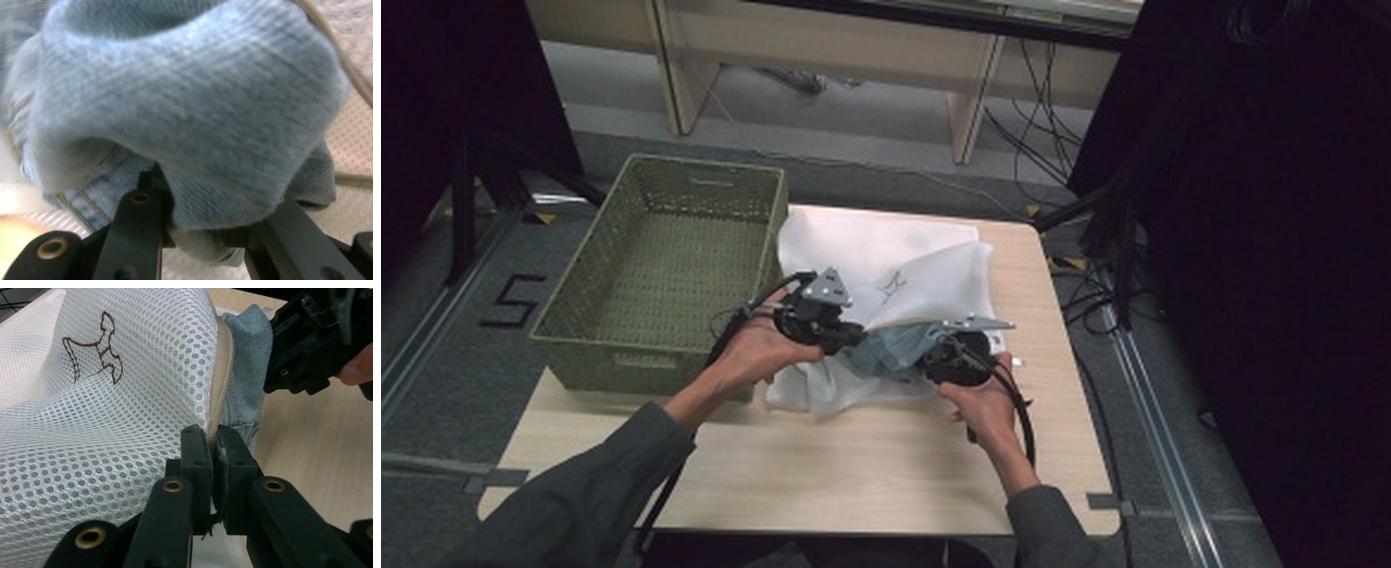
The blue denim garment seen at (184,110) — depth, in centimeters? Approximately 5.3 centimetres.
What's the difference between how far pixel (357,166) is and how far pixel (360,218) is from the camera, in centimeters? Roughly 2.1 centimetres.
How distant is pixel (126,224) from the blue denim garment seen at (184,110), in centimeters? Estimated: 3.3 centimetres.
